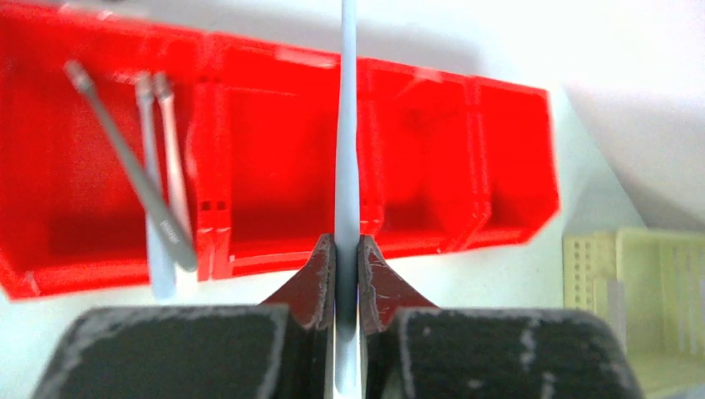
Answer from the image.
How far would I have to move to get from the surface at (220, 26) to the surface at (498, 54) in a straight line? Use inches. A rough figure will do. Just the number. 14
Depth of the surface at (388, 211) minus depth of the surface at (349, 139)? Use inches. A rough figure will do. Just the number. 10
Has the surface at (220, 26) got more than 6 inches of space between it and the camera? Yep.
Which is closer to where the photo was taken from, the surface at (504, 296) or the surface at (70, 113)? surface at (70, 113)
For the surface at (498, 54) and the surface at (524, 96), how much farther from the camera is the first? Use inches. A rough figure will do. Just the number. 4
Taking depth into account, what's the distance between the surface at (388, 211) and the surface at (70, 113)? Use inches. A rough figure will do. Just the number. 11
